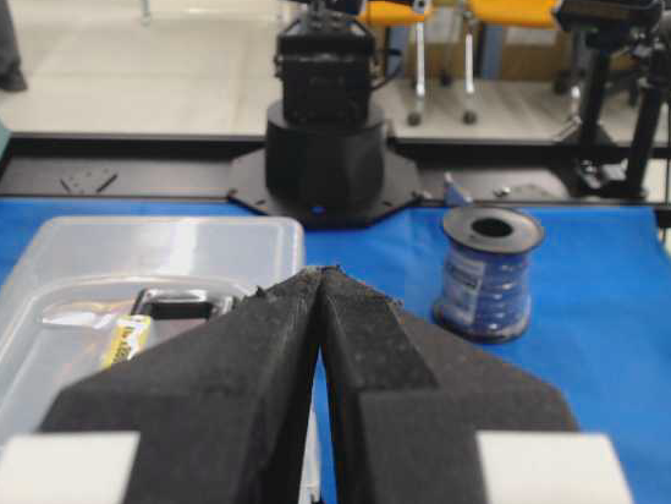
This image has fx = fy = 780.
is the camera less than 20 cm away from the surface at (137, 373)
yes
how far apart the surface at (91, 416) and the surface at (137, 373)
Report lengths in cm.
1.6 cm
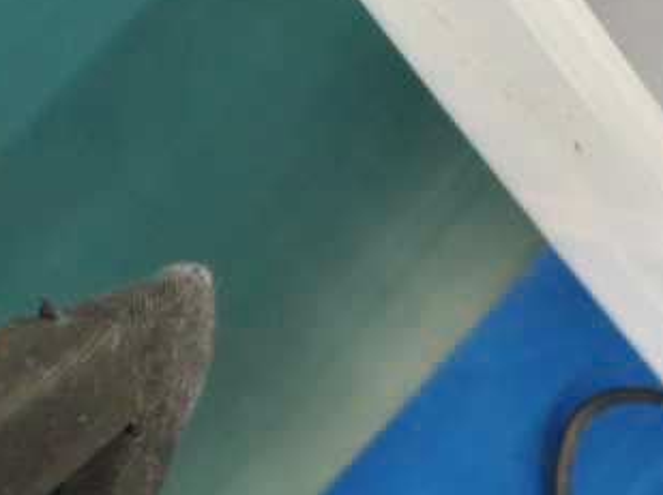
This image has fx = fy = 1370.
is the camera less than 7.8 cm away from the surface at (131, 399)
no
how far apart the surface at (543, 408) and the surface at (166, 438)
Report lengths in cm.
18.7 cm
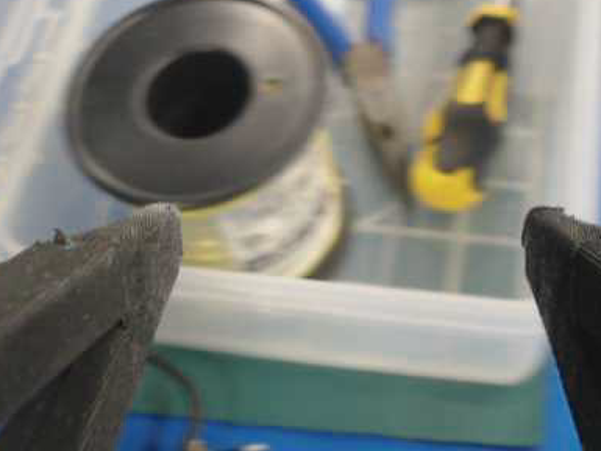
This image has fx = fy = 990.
is the camera less than 17 cm away from the surface at (508, 7)
no
how far apart the surface at (85, 287) and the surface at (248, 11)
Report lengths in cm.
20.7 cm
